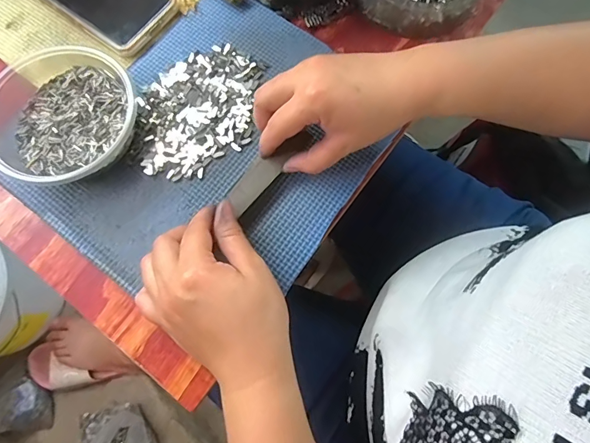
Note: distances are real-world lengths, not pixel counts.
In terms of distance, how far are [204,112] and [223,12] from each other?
113 millimetres

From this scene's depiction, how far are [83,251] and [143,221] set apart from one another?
5.0cm

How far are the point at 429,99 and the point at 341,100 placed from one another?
0.219ft

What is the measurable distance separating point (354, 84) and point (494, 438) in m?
0.210

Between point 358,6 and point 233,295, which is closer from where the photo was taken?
point 233,295

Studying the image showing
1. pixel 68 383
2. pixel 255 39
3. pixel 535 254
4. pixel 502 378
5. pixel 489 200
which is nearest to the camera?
pixel 502 378

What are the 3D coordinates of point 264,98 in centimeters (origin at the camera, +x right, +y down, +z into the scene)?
(-2.2, -9.2, 29.8)

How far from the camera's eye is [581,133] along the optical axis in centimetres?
31.4

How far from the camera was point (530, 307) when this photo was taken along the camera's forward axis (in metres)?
0.218

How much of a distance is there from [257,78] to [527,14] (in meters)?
1.659

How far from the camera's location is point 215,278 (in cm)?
26.9

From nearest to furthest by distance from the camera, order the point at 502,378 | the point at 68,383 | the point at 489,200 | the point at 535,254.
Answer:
1. the point at 502,378
2. the point at 535,254
3. the point at 489,200
4. the point at 68,383

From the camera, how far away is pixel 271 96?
29.4cm

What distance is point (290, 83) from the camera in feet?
0.932

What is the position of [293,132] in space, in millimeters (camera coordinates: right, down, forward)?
(-1, -66, 293)

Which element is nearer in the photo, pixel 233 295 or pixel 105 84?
pixel 233 295

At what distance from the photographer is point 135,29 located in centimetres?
37.1

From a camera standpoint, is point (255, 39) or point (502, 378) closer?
point (502, 378)

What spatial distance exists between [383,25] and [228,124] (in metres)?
0.182

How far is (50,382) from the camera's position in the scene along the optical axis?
0.906 metres

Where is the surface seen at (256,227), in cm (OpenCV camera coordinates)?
(-3.0, 0.2, 33.3)

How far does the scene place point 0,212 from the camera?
356 millimetres

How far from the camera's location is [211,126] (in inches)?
13.93
